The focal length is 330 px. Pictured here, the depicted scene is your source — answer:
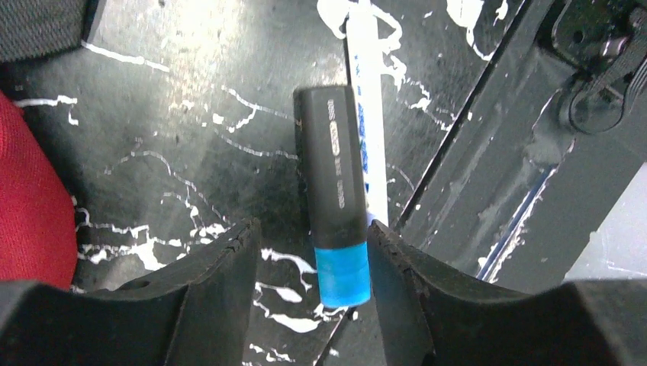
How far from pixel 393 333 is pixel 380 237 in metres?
0.033

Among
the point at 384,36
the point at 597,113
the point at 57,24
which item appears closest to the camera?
the point at 57,24

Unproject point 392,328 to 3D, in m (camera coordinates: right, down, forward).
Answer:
(0.022, 0.041, 0.096)

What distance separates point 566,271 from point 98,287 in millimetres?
266

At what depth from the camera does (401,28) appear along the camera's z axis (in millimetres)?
149

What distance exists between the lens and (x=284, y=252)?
168 millimetres

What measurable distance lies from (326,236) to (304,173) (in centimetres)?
3.1

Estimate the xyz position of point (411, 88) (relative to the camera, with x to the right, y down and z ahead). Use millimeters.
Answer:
(45, -47, 157)

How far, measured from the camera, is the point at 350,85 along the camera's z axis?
5.95 inches

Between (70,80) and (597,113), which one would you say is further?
(597,113)

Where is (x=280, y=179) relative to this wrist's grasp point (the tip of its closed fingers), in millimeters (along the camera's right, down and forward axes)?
(-15, -21, 8)

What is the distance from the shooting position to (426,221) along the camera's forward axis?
181 mm

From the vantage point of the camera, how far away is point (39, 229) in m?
0.120

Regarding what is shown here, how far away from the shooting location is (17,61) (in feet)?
0.410

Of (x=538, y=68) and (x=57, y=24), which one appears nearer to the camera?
(x=57, y=24)

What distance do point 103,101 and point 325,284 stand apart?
0.127m

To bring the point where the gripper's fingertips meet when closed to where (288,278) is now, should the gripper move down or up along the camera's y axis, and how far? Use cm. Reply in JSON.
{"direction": "down", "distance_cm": 3.1}

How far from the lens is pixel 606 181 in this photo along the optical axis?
0.192m

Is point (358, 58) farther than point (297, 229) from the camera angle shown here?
No

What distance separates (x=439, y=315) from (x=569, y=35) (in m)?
0.172

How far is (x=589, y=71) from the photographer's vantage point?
0.549 feet

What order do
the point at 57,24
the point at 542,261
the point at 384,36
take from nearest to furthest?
the point at 57,24
the point at 384,36
the point at 542,261

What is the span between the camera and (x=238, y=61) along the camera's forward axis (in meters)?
0.140

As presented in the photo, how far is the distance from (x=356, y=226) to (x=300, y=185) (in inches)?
1.31

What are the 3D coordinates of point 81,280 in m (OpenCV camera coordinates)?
(-0.111, 0.045, 0.153)

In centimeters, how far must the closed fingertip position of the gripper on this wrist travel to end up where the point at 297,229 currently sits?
1.9

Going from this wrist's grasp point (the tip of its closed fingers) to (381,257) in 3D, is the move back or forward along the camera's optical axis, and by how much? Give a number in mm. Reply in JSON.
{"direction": "back", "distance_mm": 39}
